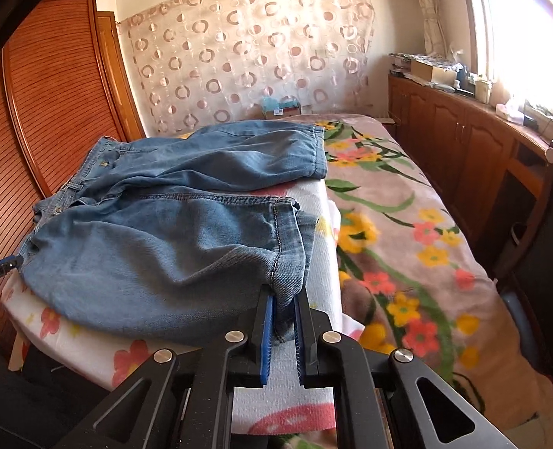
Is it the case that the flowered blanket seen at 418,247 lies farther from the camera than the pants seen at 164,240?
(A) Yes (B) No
A
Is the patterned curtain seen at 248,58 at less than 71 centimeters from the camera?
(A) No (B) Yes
A
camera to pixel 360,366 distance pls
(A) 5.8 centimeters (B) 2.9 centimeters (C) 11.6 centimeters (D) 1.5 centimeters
A
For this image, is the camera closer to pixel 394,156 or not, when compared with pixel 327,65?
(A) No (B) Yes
B
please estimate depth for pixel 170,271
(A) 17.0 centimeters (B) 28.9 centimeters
A
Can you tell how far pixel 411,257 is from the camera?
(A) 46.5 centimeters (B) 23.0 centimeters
A
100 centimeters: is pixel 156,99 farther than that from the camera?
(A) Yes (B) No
A
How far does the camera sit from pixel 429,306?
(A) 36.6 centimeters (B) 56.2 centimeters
A
